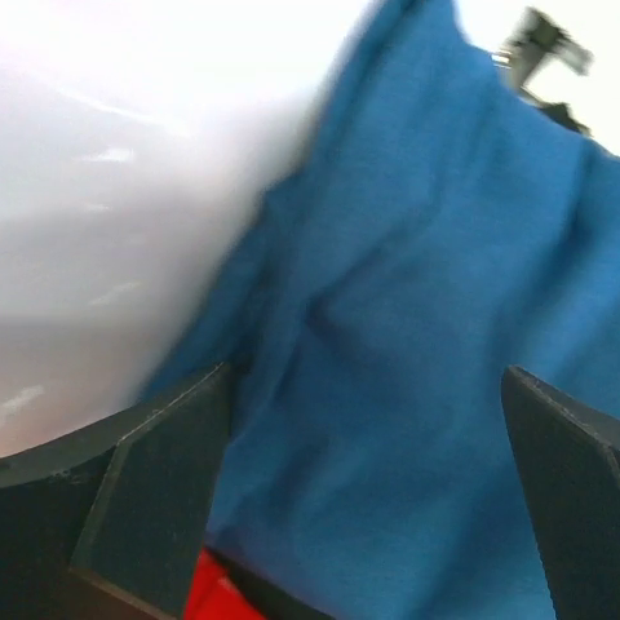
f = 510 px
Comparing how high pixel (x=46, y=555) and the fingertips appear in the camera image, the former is lower.
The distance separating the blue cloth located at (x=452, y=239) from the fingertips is 0.050 metres.
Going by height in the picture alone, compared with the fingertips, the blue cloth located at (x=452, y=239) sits higher.
